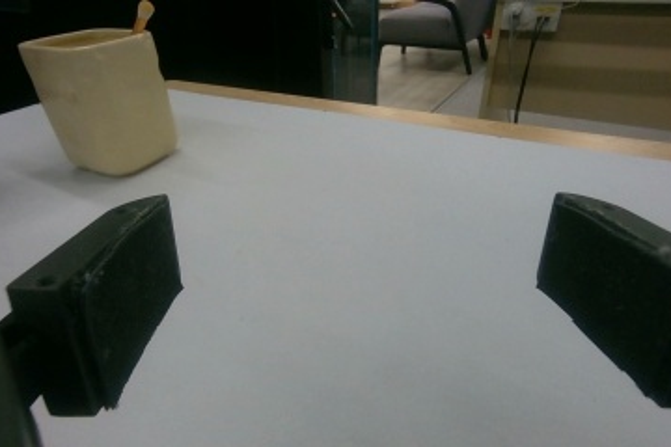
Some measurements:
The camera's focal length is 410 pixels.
**Question:** I'd like the distance from the camera to the cup at pixel [92, 67].
**Answer:** Around 309 mm

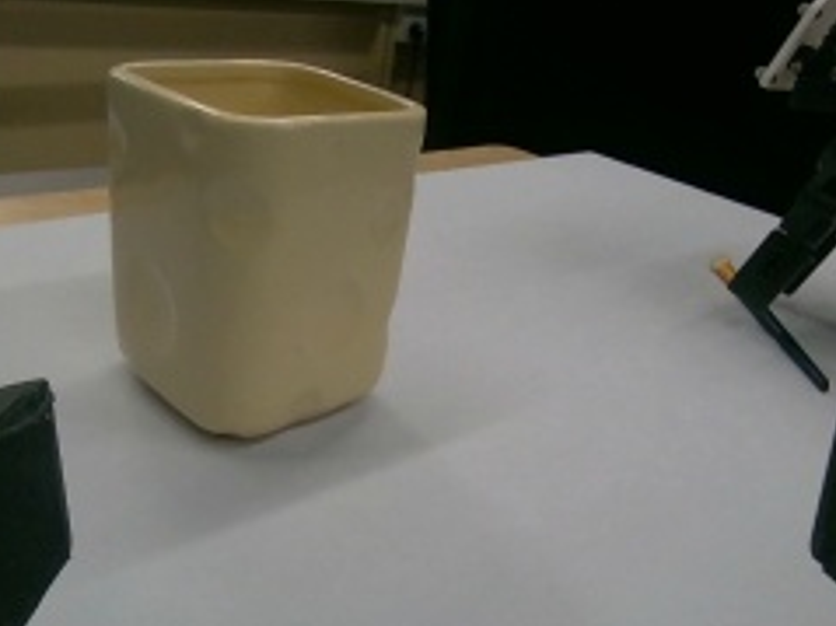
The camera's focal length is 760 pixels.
**Question:** I'd like the distance from the camera to the cup at pixel [264, 148].
**Answer:** Around 207 mm

